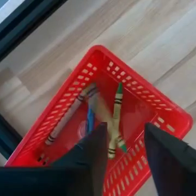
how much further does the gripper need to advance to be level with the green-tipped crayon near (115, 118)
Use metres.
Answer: 0.090 metres
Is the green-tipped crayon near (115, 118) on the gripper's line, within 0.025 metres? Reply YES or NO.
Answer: NO
